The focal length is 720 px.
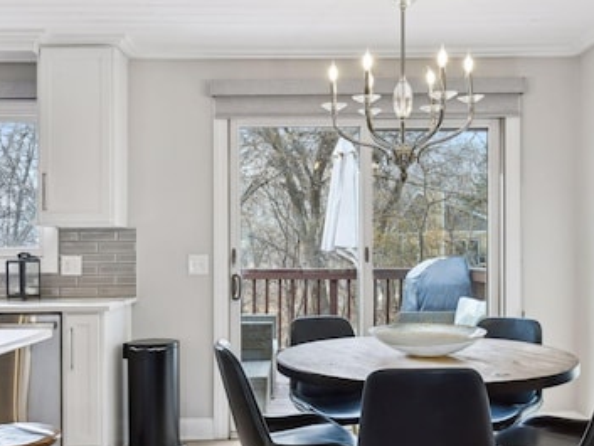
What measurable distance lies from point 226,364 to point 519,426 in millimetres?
1190

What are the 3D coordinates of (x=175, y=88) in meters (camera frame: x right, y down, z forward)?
(-0.73, -0.81, 4.37)

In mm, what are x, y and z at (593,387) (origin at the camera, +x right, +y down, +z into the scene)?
(1706, 950, 4074)

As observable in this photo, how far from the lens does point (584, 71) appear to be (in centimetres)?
426

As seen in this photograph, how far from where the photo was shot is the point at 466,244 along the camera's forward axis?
441 cm

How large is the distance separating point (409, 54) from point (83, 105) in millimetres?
1910

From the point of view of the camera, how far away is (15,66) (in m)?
4.37

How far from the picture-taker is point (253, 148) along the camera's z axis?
4429 millimetres

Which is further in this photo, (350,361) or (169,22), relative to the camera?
(169,22)

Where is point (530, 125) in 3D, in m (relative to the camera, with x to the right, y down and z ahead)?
(1.41, -0.59, 4.33)

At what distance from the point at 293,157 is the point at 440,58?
1956mm

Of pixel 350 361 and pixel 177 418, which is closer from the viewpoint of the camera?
pixel 350 361

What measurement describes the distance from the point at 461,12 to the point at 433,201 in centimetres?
118

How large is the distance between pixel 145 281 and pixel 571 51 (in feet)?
9.47

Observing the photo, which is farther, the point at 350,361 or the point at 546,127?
the point at 546,127

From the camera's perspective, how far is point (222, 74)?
14.4 ft

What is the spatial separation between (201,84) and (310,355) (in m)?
2.22

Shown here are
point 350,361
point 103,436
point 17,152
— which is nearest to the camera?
point 350,361

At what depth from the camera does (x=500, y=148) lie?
4.39 m

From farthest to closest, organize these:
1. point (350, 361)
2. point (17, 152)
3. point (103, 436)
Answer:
point (17, 152) > point (103, 436) > point (350, 361)

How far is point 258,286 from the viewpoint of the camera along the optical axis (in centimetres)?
441

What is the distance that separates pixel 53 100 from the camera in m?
4.07

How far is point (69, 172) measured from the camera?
4.05 meters
